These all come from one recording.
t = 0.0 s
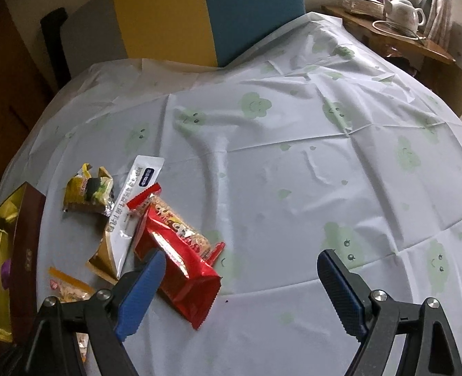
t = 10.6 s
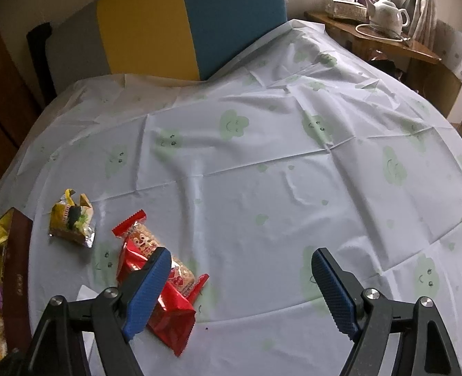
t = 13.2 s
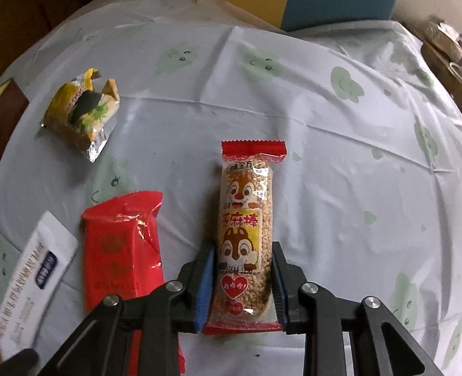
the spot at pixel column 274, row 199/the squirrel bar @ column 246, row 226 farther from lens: The spot at pixel column 274, row 199
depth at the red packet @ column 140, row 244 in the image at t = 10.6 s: 19.2 centimeters
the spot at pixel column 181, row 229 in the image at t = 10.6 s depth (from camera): 22.5 centimeters
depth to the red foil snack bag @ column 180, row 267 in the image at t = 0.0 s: 16.5 centimeters
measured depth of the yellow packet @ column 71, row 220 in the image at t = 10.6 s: 21.9 centimeters
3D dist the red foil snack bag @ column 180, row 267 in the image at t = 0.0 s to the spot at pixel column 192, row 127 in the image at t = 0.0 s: 20.5 centimeters
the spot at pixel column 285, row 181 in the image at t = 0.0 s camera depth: 22.9 centimeters
